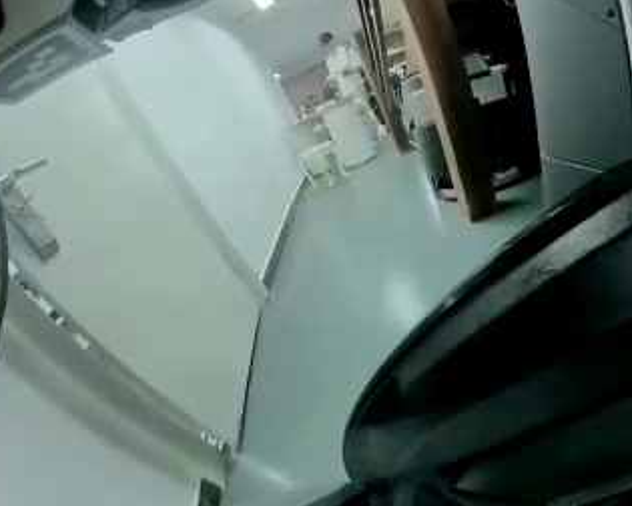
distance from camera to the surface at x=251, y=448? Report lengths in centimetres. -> 92.6 centimeters, roughly.
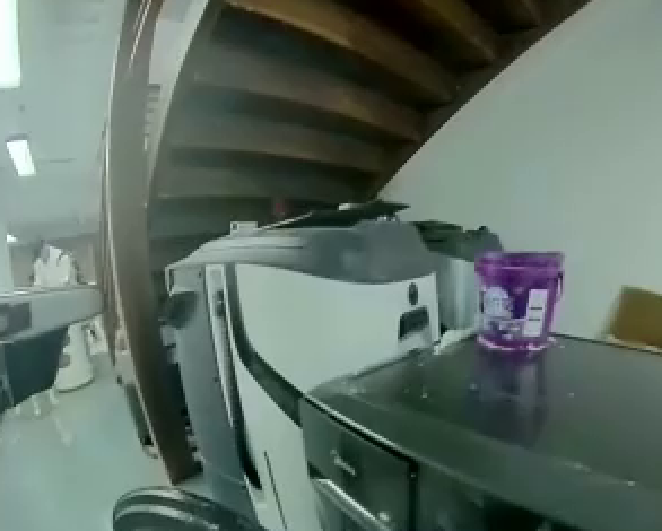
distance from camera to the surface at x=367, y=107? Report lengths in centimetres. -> 160.1 centimeters, roughly.
